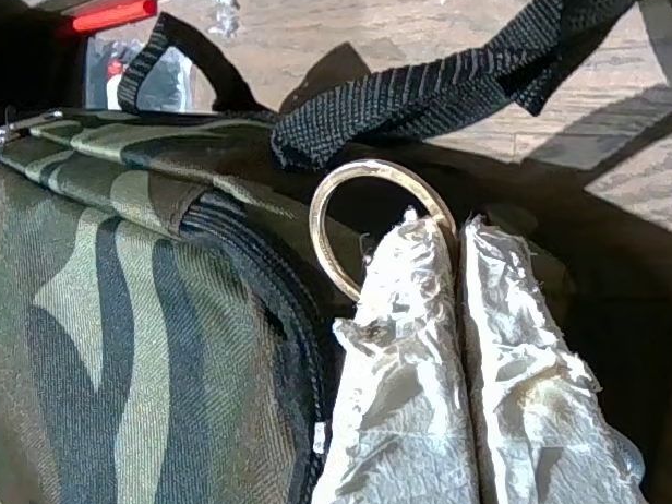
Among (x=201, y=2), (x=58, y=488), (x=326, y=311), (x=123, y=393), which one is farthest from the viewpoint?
(x=201, y=2)

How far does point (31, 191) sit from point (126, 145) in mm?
49

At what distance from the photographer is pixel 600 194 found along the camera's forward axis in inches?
10.45

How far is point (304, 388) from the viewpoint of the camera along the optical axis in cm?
15.3

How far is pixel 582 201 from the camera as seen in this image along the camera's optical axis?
27.3 centimetres

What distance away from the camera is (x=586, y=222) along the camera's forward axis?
0.271 m

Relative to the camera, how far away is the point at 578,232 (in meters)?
0.274

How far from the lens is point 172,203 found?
19.9 centimetres

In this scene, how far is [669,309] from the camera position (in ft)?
0.797

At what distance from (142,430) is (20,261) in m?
0.101

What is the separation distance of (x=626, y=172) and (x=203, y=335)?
6.59 inches

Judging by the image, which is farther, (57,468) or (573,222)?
(573,222)

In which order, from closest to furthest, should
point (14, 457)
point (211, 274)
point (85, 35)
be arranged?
point (211, 274) → point (14, 457) → point (85, 35)

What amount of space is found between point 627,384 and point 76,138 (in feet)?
0.768

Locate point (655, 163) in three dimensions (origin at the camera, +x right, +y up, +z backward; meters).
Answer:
(0.115, 0.032, -0.248)

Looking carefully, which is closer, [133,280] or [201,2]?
[133,280]

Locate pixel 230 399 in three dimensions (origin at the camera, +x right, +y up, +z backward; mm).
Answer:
(-25, -36, -173)

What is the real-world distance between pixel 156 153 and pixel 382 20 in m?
0.177

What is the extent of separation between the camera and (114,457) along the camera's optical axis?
0.206 metres

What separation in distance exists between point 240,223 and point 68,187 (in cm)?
10.4

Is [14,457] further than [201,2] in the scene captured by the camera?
No

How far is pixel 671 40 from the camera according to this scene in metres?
0.242

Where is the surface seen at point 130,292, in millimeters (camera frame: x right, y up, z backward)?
(-60, -13, -213)
